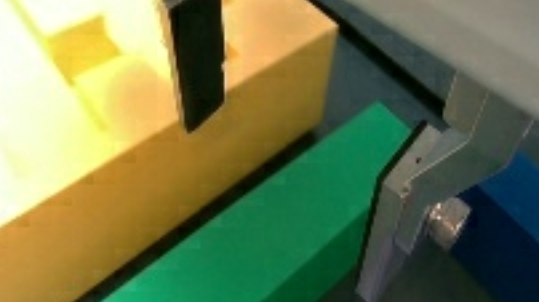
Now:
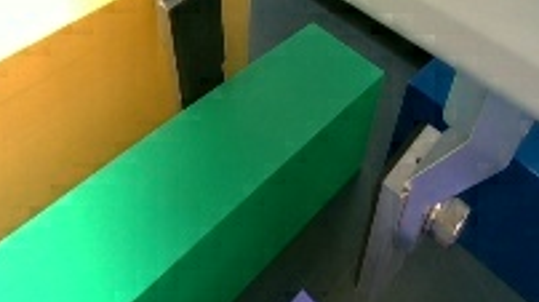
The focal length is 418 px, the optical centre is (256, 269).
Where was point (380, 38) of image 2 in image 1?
[426, 104]
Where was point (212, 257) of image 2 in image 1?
[303, 278]
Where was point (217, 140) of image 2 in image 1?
[308, 193]
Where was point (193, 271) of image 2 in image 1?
[291, 286]
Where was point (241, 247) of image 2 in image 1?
[320, 272]
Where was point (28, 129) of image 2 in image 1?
[173, 170]
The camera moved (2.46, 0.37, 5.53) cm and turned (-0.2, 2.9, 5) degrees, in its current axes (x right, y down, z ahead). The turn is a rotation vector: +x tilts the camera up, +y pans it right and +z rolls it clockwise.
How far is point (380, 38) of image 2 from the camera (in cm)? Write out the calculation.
Match in image 1: (426, 104)
Lens distortion: small, but non-square pixels can throw off triangulation
Depth by eye: about 24.2 cm
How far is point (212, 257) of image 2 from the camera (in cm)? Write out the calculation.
Match in image 1: (303, 278)
Lens distortion: small
Without the rotation = (303, 278) rotated by (0.2, -2.9, -5) degrees = (282, 273)
Disparity in x = 282 - 212 = 70 px
Pixels from centre = 282 - 256 = 26 px
Depth = (focal length * move right - pixels from centre * move ahead) / disparity = (418 * 2.46 - 26 * 5.53) / 70 = (1028.28 - 143.78) / 70 = 884.5 / 70 = 12.6 cm
